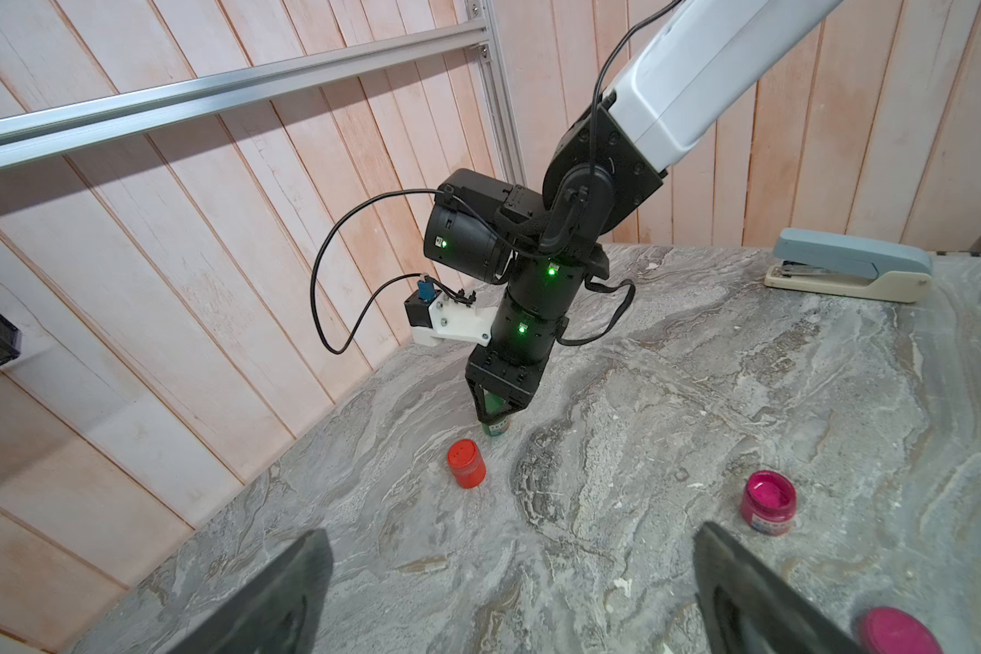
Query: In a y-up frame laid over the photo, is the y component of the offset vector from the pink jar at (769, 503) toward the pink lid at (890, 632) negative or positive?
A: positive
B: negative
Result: B: negative
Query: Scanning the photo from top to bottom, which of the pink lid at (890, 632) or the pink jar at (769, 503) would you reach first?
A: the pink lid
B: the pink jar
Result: B: the pink jar
